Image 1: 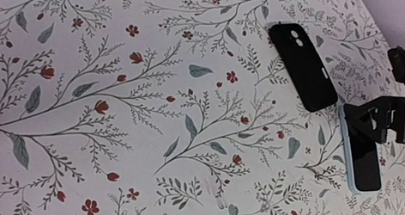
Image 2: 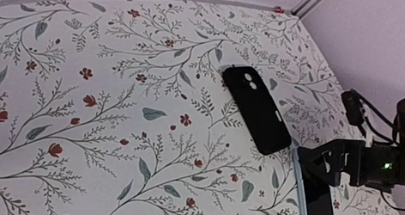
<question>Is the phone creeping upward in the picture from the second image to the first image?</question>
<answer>yes</answer>
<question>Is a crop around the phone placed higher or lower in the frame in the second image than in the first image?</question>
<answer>lower</answer>
